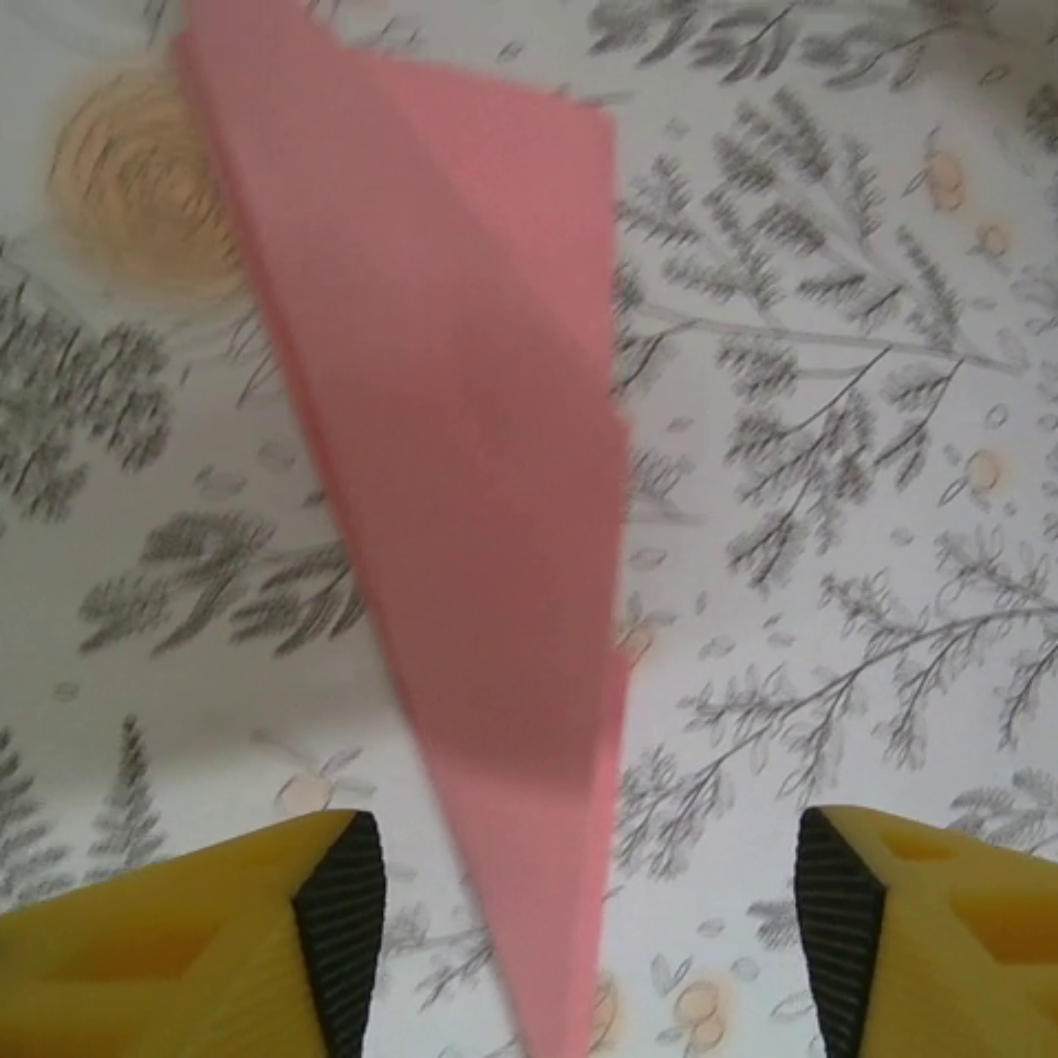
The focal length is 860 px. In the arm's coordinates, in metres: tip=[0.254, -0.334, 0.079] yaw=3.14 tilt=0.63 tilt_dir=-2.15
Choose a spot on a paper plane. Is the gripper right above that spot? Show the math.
Paper plane: at (457, 486)
Spot straight below the gripper: (457, 747)
Gap right in the picture ~ 0.000 m
Gap up in the picture ~ 0.046 m
Picture right, in the arm's axes = (cos(yaw), sin(yaw)) = (cos(3.14), sin(3.14)) = (-1.000, 0.002)
Picture up, in the arm's axes = (-sin(yaw), cos(yaw)) = (-0.002, -1.000)
Move = gap right * picture right + gap up * picture up = 0.000 * (-1.000, 0.002) + 0.046 * (-0.002, -1.000) = (0.000, -0.046) m
New position = tip + move = (0.254, -0.334) + (0.000, -0.046) = (0.254, -0.380) m
Length of the move = sqrt(0.000**2 + (-0.046)**2) = 0.046 m
Lined up (within 0.02 m)? 0.046 >= 0.02, so no
